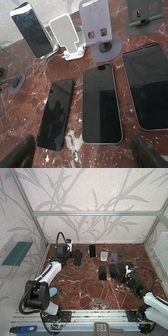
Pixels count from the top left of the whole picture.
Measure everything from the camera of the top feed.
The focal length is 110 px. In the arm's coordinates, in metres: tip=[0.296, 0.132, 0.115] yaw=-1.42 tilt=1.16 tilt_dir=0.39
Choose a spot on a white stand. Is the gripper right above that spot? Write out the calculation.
White stand: at (64, 30)
Where the gripper would land: (112, 149)
Error right in the picture ≈ -0.060 m
Error up in the picture ≈ 0.241 m
Picture right, in the arm's axes = (cos(yaw), sin(yaw)) = (cos(-1.42), sin(-1.42)) = (0.150, -0.989)
Picture up, in the arm's axes = (-sin(yaw), cos(yaw)) = (0.989, 0.150)
Move = error right × picture right + error up × picture up = -0.060 × (0.150, -0.989) + 0.241 × (0.989, 0.150) = (0.229, 0.095) m
New position = tip + move = (0.296, 0.132) + (0.229, 0.095) = (0.525, 0.227) m
Length of the move = √(0.229² + 0.095²) = 0.248 m
Lined up (within 0.02 m)? 0.248 ≥ 0.02, so no
